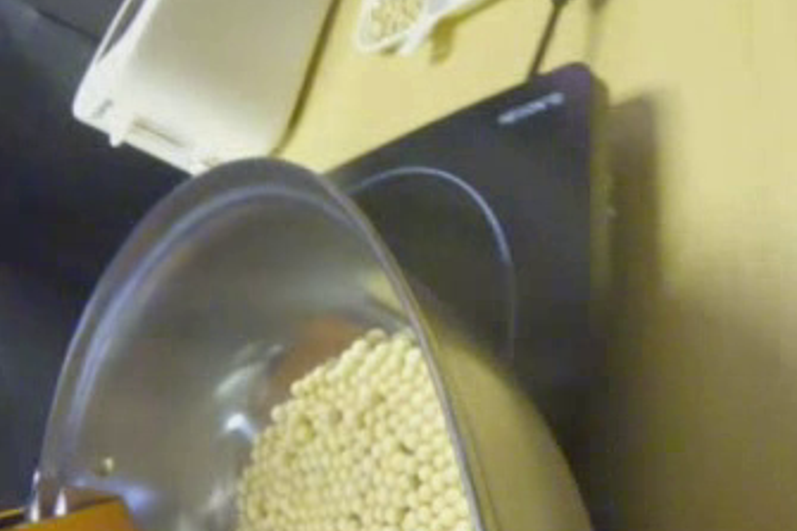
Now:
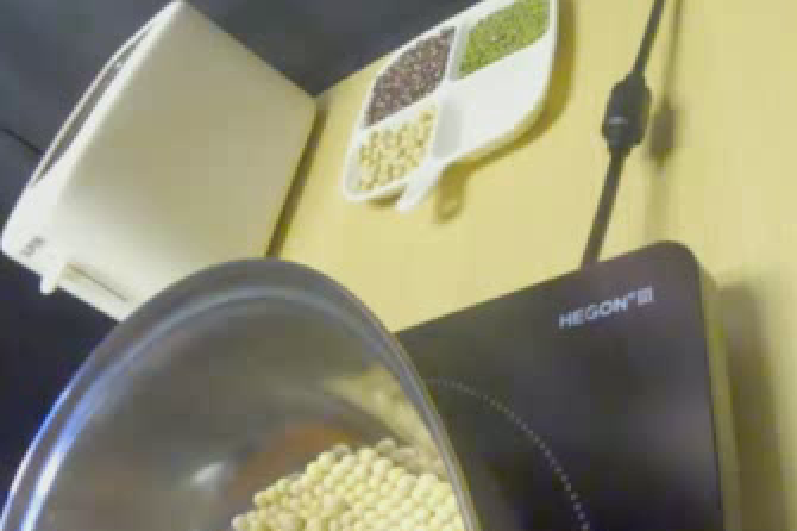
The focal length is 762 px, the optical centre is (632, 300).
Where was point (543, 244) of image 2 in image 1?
[504, 74]
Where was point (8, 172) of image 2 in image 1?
[67, 56]
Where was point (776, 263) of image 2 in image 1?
[666, 83]
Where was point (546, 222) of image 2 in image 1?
[510, 59]
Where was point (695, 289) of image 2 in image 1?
[594, 100]
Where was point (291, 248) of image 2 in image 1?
[315, 99]
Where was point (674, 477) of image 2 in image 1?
[561, 215]
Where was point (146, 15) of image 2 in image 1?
out of view
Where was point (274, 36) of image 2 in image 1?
out of view
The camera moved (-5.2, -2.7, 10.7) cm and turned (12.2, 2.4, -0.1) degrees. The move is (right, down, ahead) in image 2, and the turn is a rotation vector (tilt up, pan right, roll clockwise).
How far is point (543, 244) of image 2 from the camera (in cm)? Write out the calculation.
In image 1: (504, 74)
Lens distortion: too large to triangulate
Estimated depth: about 35.0 cm
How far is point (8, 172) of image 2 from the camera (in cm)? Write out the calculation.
In image 1: (67, 56)
Lens distortion: too large to triangulate
Estimated depth: about 52.5 cm
